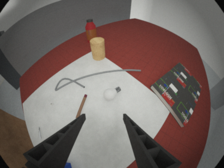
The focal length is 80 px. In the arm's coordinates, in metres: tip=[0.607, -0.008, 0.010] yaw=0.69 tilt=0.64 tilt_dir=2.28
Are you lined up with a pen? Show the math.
Pen: pixel (81, 106)
Spot straight below the gripper: (105, 120)
Offset right in the image: about -0.061 m
Offset up in the image: about 0.033 m
Image right, in the arm's axes = (cos(yaw), sin(yaw)) = (cos(0.69), sin(0.69)) = (0.771, 0.637)
Image up, in the arm's axes = (-sin(yaw), cos(yaw)) = (-0.637, 0.771)
Move = offset right * image right + offset up * image up = -0.061 * (0.771, 0.637) + 0.033 * (-0.637, 0.771) = (-0.068, -0.013) m
Target = tip + move = (0.607, -0.008) + (-0.068, -0.013) = (0.539, -0.021) m
Length of the move = sqrt((-0.068)^2 + (-0.013)^2) = 0.069 m
Lined up (within 0.02 m)? 0.069 >= 0.02, so no
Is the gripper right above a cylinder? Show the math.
Cylinder: pixel (97, 48)
Spot straight below the gripper: (105, 120)
Offset right in the image: about -0.026 m
Offset up in the image: about 0.207 m
Image right, in the arm's axes = (cos(yaw), sin(yaw)) = (cos(0.69), sin(0.69)) = (0.771, 0.637)
Image up, in the arm's axes = (-sin(yaw), cos(yaw)) = (-0.637, 0.771)
Move = offset right * image right + offset up * image up = -0.026 * (0.771, 0.637) + 0.207 * (-0.637, 0.771) = (-0.152, 0.143) m
Target = tip + move = (0.607, -0.008) + (-0.152, 0.143) = (0.455, 0.135) m
Length of the move = sqrt((-0.152)^2 + 0.143^2) = 0.209 m
Lined up (within 0.02 m)? 0.209 >= 0.02, so no
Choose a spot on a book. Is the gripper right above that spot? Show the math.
Book: pixel (178, 93)
Spot straight below the gripper: (105, 120)
Offset right in the image: about 0.224 m
Offset up in the image: about 0.052 m
Image right, in the arm's axes = (cos(yaw), sin(yaw)) = (cos(0.69), sin(0.69)) = (0.771, 0.637)
Image up, in the arm's axes = (-sin(yaw), cos(yaw)) = (-0.637, 0.771)
Move = offset right * image right + offset up * image up = 0.224 * (0.771, 0.637) + 0.052 * (-0.637, 0.771) = (0.140, 0.183) m
Target = tip + move = (0.607, -0.008) + (0.140, 0.183) = (0.747, 0.175) m
Length of the move = sqrt(0.140^2 + 0.183^2) = 0.230 m
Lined up (within 0.02 m)? 0.230 >= 0.02, so no
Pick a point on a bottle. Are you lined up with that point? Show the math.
Bottle: pixel (90, 29)
Spot straight below the gripper: (105, 120)
Offset right in the image: about -0.075 m
Offset up in the image: about 0.359 m
Image right, in the arm's axes = (cos(yaw), sin(yaw)) = (cos(0.69), sin(0.69)) = (0.771, 0.637)
Image up, in the arm's axes = (-sin(yaw), cos(yaw)) = (-0.637, 0.771)
Move = offset right * image right + offset up * image up = -0.075 * (0.771, 0.637) + 0.359 * (-0.637, 0.771) = (-0.287, 0.229) m
Target = tip + move = (0.607, -0.008) + (-0.287, 0.229) = (0.320, 0.221) m
Length of the move = sqrt((-0.287)^2 + 0.229^2) = 0.367 m
Lined up (within 0.02 m)? 0.367 >= 0.02, so no
